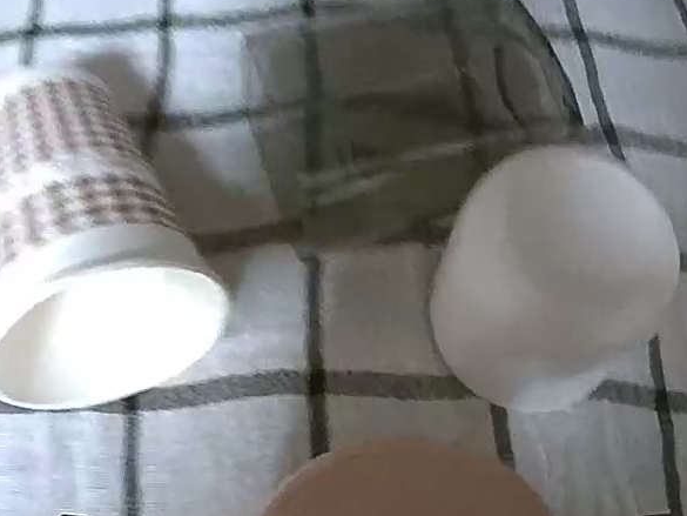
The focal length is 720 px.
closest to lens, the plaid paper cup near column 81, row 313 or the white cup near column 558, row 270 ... white cup
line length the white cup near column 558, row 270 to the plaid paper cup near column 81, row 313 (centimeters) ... 14
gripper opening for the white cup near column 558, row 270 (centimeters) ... 6
